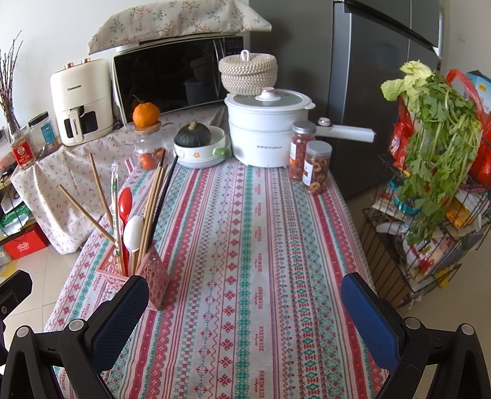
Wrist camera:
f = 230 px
Query: To grasp the green squash, what opening width is needed?
Result: 4.1 in
